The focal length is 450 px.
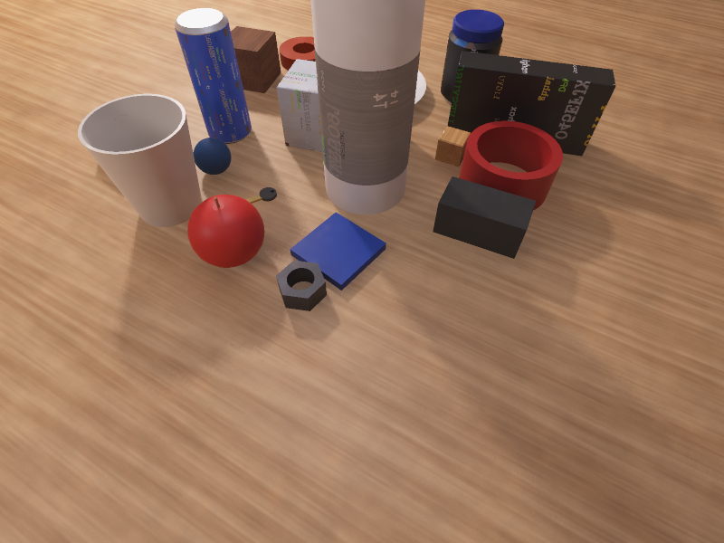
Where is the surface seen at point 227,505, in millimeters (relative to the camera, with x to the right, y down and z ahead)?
(-90, 157, 299)

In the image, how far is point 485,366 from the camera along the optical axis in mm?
361

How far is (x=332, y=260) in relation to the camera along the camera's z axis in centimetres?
41.7

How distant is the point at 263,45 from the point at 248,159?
0.169m

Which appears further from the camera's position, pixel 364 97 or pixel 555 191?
pixel 555 191

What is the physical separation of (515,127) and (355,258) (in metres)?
0.233

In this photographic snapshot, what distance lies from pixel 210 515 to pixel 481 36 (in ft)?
1.775

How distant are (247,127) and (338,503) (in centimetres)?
42.3

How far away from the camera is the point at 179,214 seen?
1.466ft

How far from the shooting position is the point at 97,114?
0.406 m

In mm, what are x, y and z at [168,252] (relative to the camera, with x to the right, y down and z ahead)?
(-188, -19, 434)

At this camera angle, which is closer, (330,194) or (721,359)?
(721,359)

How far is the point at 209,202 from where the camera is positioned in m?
0.390

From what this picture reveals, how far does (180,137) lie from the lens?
1.286 feet

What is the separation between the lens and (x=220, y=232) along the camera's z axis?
376mm

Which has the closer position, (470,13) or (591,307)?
(591,307)

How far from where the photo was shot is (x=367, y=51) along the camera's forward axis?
33.1 cm
